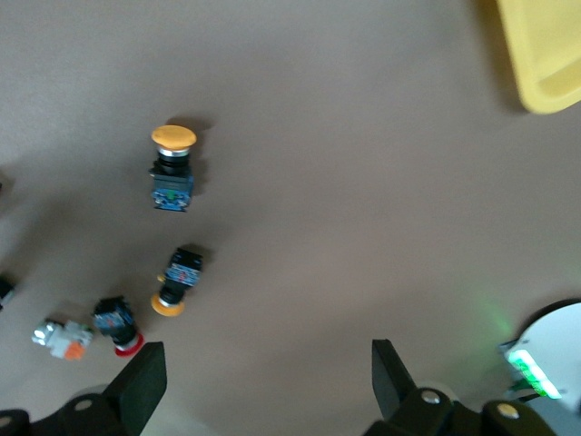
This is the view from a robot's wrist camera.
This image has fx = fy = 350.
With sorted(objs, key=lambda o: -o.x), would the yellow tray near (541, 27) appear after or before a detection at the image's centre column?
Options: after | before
before
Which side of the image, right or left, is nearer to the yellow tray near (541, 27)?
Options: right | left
right
